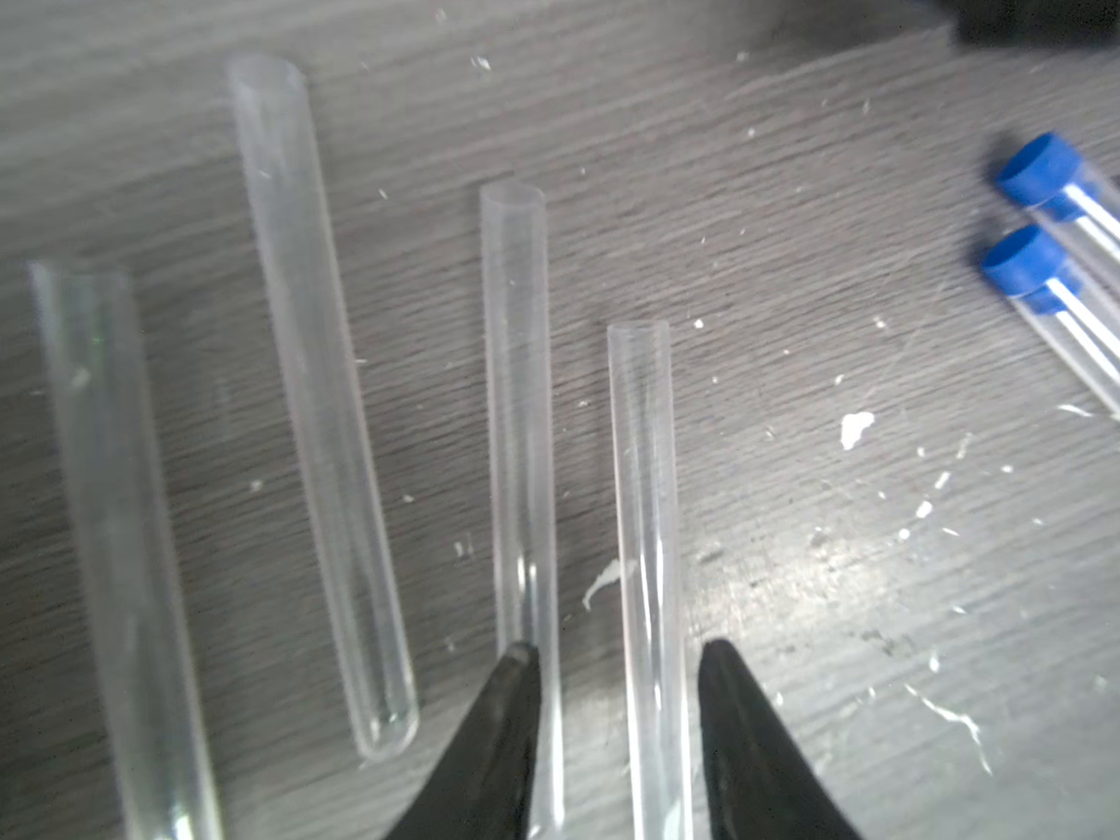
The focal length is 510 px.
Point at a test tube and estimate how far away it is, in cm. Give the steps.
Pixel: (284, 192)
Edges: (261, 55), (389, 757)
Size in pixels = sqrt((389 - 261)**2 + (757 - 55)**2) = 714 px
Actual size ~ 16.4 cm
Depth = focal length * actual size / size in pixels = 510 * 16.4 / 714 = 11.7 cm
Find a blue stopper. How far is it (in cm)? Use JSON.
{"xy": [1026, 258], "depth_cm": 12.9}
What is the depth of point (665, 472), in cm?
13.0
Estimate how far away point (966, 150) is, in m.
0.141
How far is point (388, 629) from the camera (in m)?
0.122
